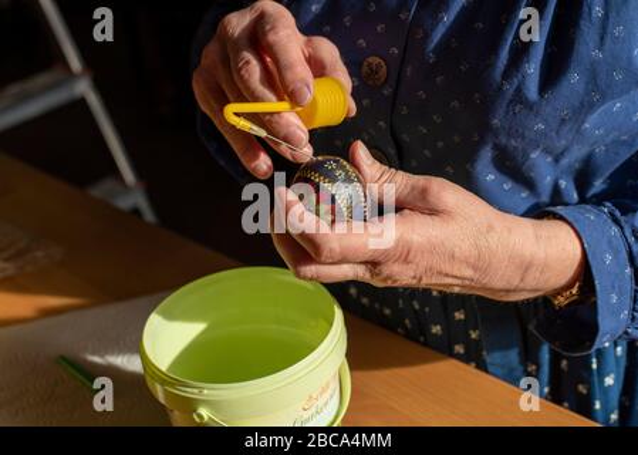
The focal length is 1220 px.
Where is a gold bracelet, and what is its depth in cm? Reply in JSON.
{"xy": [574, 289], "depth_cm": 80.3}
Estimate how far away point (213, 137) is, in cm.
96.4
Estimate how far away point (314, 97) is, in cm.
77.8
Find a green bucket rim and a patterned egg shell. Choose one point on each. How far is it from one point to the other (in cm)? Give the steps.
Green bucket rim: pixel (257, 381), depth ~ 72.0 cm
Patterned egg shell: pixel (333, 189), depth ~ 73.1 cm
Difference across the image ~ 12.2 cm
Depth difference = 73.1 - 72.0 = 1.1 cm
Straight-line distance = sqrt(difference across the image**2 + depth difference**2) = sqrt(12.2**2 + 1.1**2) = 12.2 cm
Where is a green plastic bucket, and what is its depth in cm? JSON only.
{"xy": [249, 351], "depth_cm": 84.2}
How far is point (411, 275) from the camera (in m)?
0.737
